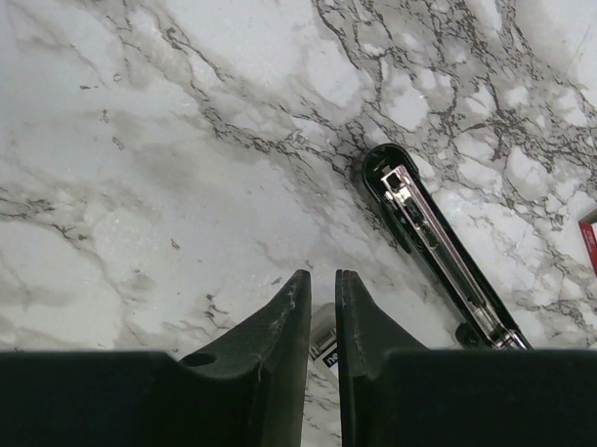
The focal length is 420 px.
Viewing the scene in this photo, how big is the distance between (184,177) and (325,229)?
0.08 meters

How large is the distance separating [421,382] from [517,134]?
0.809 ft

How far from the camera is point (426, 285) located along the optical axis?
25.2 cm

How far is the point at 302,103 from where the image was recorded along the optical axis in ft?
0.69

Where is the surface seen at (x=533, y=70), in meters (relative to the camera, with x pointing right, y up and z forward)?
(0.135, 0.088, 0.229)

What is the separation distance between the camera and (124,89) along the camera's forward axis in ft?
0.65

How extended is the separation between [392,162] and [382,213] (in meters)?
0.03

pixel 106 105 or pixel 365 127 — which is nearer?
pixel 106 105

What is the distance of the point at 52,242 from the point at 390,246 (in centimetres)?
16.9

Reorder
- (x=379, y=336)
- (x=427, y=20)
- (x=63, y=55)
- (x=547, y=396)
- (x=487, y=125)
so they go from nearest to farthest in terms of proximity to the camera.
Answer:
(x=547, y=396) → (x=379, y=336) → (x=63, y=55) → (x=427, y=20) → (x=487, y=125)

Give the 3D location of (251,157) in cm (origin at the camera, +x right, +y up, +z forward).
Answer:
(-2.3, 3.3, 21.4)

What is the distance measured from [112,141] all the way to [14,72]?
1.74 inches

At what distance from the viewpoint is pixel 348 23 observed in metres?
0.21

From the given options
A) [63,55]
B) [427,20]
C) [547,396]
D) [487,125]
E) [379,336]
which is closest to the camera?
[547,396]

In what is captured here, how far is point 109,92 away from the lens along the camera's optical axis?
19.7 cm

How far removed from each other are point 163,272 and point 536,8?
0.808 feet

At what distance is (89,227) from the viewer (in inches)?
8.25

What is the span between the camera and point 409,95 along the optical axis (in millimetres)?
220

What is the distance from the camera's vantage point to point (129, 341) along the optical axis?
0.745ft

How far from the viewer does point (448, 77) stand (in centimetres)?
22.1

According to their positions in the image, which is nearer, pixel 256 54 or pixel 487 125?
pixel 256 54

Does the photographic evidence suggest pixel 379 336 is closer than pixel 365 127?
Yes

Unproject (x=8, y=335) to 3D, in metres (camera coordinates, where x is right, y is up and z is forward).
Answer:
(-0.137, -0.053, 0.216)
